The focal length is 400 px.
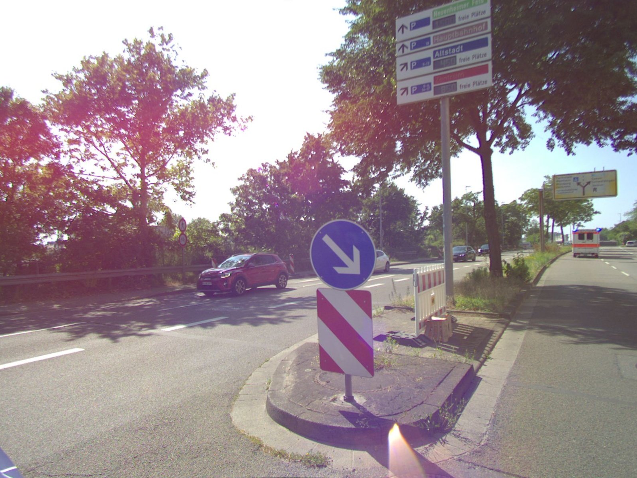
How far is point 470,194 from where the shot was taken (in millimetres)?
71779

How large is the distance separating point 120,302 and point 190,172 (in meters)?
11.4

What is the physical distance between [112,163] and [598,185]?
37.5 meters

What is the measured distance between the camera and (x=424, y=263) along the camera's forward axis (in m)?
40.4

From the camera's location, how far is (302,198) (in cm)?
3484

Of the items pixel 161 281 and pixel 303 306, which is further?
pixel 161 281

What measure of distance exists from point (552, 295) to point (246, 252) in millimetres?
16318

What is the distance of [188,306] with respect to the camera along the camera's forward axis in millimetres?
12190

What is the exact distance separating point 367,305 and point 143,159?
560 inches

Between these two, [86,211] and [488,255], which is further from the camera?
[86,211]

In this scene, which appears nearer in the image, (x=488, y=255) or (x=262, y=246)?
(x=488, y=255)

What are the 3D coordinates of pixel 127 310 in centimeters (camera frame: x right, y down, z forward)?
(-568, 208, 1144)

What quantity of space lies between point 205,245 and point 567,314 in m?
18.1

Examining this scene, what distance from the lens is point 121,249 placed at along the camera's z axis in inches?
651

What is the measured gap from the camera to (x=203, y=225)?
23.4 meters

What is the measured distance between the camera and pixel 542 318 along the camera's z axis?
8576 mm

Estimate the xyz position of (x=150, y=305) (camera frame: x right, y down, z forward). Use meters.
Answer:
(-5.48, 2.11, 12.58)

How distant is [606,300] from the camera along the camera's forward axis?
11.3 meters

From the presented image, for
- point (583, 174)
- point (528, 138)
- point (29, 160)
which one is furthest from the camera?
point (583, 174)

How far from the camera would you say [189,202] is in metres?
21.6

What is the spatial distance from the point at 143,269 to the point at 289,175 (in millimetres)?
14162

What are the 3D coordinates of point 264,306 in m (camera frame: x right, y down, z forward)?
(-1.57, 1.91, 11.48)

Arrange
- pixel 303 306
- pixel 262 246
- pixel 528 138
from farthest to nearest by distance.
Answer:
pixel 262 246 > pixel 528 138 > pixel 303 306
